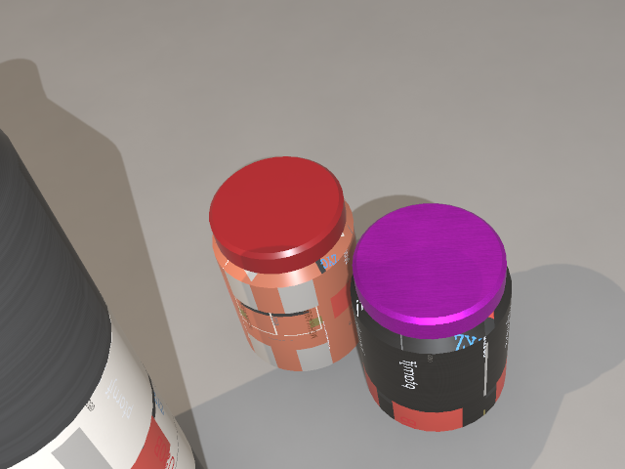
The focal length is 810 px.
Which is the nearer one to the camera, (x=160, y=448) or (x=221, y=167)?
(x=160, y=448)

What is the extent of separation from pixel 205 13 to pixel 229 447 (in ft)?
1.268

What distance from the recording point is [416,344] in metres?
0.345

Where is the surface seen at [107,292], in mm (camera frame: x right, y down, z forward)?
(-124, 35, 494)

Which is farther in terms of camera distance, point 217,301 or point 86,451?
point 217,301

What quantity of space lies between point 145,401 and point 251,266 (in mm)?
86

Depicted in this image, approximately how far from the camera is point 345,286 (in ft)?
1.303

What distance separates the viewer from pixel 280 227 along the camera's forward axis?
371 millimetres

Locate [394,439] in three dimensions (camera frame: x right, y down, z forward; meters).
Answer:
(0.041, 0.103, 0.407)

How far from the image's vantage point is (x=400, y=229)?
364 millimetres

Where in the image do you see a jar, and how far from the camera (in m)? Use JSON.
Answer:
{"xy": [433, 315], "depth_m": 0.333}

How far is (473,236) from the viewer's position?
0.355m

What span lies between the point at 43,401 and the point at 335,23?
453 mm

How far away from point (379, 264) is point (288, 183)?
0.065 metres

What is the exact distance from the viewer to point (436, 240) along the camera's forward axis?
357 millimetres

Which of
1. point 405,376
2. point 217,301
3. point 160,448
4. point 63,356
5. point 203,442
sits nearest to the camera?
point 63,356

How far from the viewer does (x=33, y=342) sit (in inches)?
9.19

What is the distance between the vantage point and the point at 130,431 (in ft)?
0.966
